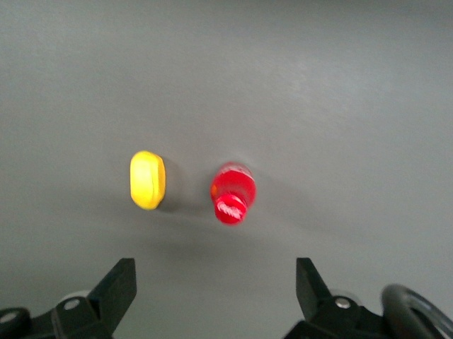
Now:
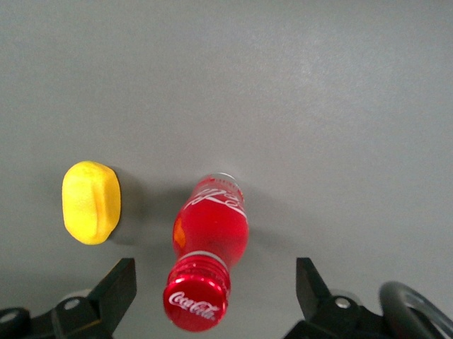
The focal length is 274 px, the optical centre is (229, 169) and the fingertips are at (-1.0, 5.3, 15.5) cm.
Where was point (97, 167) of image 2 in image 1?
[151, 154]
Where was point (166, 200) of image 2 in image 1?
[198, 180]
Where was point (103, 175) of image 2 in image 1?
[157, 160]
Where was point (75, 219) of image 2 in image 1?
[138, 190]
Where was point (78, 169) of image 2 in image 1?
[140, 154]
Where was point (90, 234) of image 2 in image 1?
[148, 200]
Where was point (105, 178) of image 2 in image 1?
[157, 162]
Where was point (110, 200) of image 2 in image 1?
[160, 178]
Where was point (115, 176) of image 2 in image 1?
[162, 162]
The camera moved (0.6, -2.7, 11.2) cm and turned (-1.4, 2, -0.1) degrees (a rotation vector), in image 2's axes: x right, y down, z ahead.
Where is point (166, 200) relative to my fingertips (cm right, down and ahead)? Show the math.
In image 1: (198, 180)
Lens distortion: small
Corrected for the turn = (198, 180) rotated by (1.4, -2, 0.1) degrees = (188, 173)
Parallax in y = 173 - 200 = -27 px
Pixels from centre = 173 - 169 = 4 px
Depth = (focal length · move down - pixels from centre · move ahead) / parallax = (274 · (-2.7) - 4 · 11.2) / (-27) = (-739.8 - 44.8) / (-27) = -784.6 / (-27) = 29.1 cm
Right of the camera = (x - centre x) · depth / focal length = (166 - 229) · 29.1 / 274 = -6.7 cm
Down from the camera = (y - centre y) · depth / focal length = (200 - 169) · 29.1 / 274 = 3.3 cm
Offset = (right, down, depth) - fingertips = (-6.7, 3.3, 29.1) - (-1.0, 5.3, 15.5) = (-5.7, -2.0, 13.6) cm
If I closed now, would that point be between the fingertips? no
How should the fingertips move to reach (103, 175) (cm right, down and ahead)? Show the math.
In image 1: (157, 160)
Lens distortion: small
Corrected for the turn = (157, 160) rotated by (1.4, -2, 0.1) degrees = (147, 153)
Parallax in x = 147 - 103 = 44 px
Pixels from centre = 147 - 229 = -82 px
Depth = (focal length · move right - pixels from centre · move ahead) / parallax = (274 · 0.6 - (-82) · 11.2) / 44 = (164.4 - (-918.4)) / 44 = 1082.8 / 44 = 24.6 cm
Right of the camera = (x - centre x) · depth / focal length = (103 - 229) · 24.6 / 274 = -11.3 cm
Down from the camera = (y - centre y) · depth / focal length = (175 - 169) · 24.6 / 274 = 0.5 cm
Offset = (right, down, depth) - fingertips = (-11.3, 0.5, 24.6) - (-1.0, 5.3, 15.5) = (-10.3, -4.8, 9.1) cm
If I closed now, would that point be between the fingertips? no
